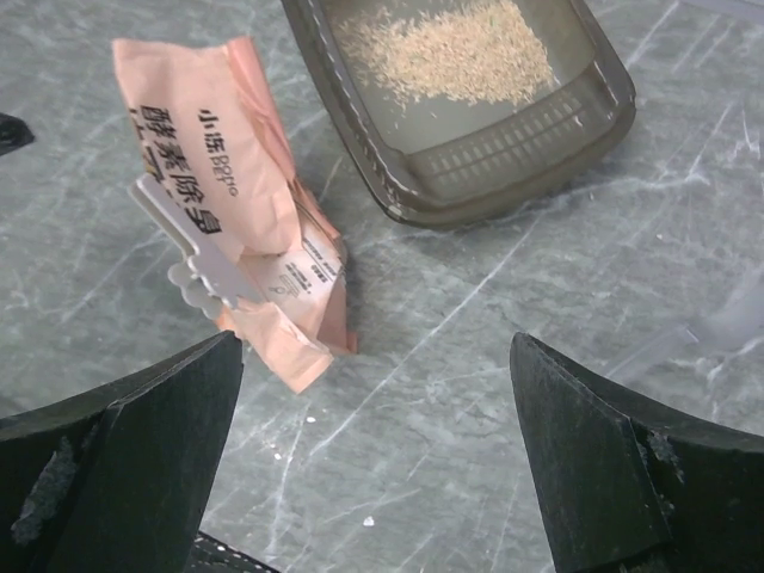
Which half, top or bottom, does the pink bag at <199, 104> occupy after the frame is given a three-quarter turn clockwise?
Bottom
Does the left side of the frame lie nearer to the pink bag at <199, 104> than the right side does?
Yes
